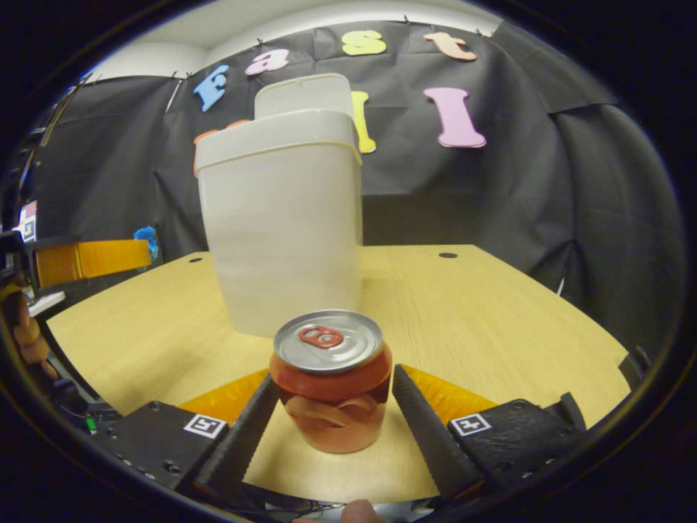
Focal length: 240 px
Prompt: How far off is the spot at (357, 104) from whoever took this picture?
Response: 63.0 cm

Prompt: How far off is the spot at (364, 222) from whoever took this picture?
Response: 74.6 cm

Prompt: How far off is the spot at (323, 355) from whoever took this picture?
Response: 11.6 cm

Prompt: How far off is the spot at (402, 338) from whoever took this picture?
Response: 28.7 cm

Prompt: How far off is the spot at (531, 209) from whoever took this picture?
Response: 59.7 cm

